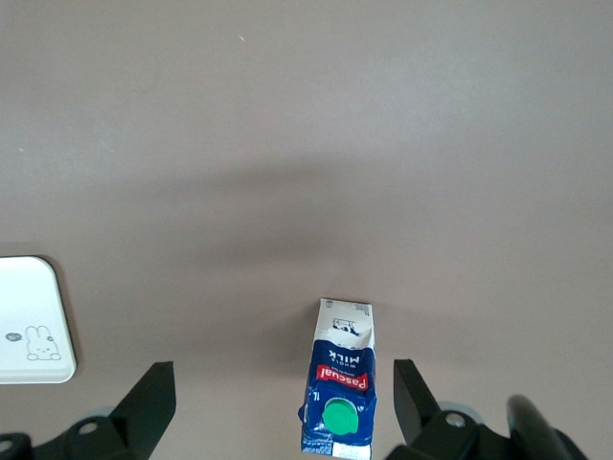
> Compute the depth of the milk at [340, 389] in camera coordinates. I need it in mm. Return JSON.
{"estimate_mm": 373}
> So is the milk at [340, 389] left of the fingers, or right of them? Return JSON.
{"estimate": "right"}
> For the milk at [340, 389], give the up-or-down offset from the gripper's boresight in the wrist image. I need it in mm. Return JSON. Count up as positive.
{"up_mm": -123}
